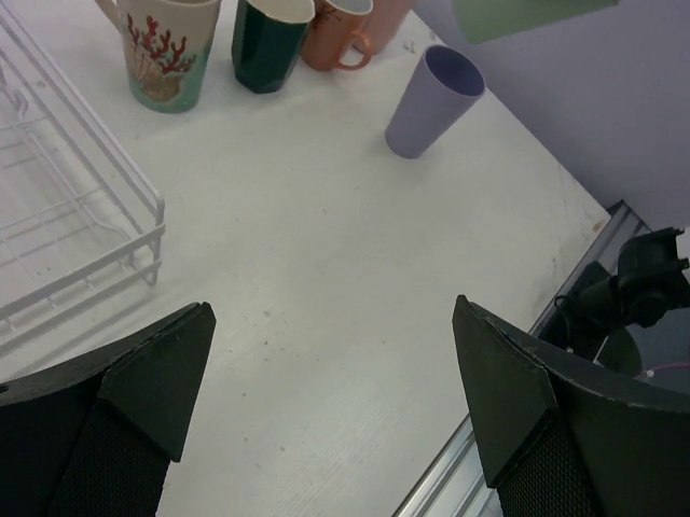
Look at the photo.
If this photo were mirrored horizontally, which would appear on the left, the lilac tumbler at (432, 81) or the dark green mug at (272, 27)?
the lilac tumbler

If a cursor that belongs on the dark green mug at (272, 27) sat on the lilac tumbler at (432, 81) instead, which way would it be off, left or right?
right

